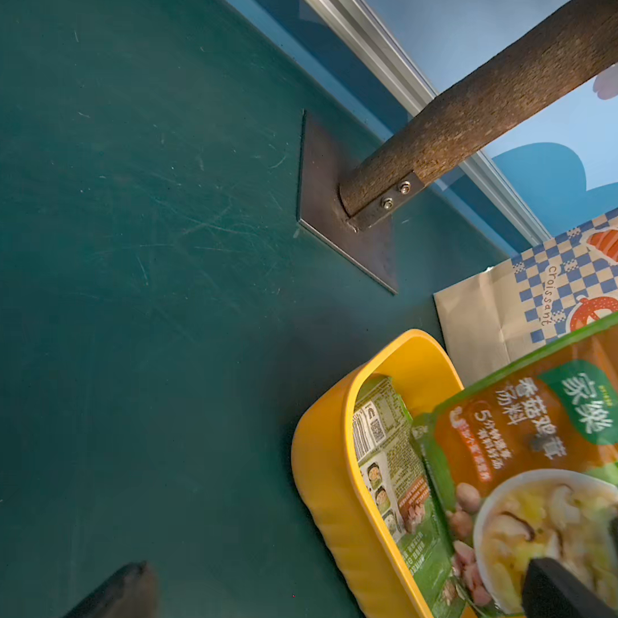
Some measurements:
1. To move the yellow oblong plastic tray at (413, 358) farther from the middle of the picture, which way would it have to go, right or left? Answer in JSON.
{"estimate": "right"}
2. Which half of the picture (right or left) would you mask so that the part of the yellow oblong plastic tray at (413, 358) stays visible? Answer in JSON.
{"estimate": "left"}
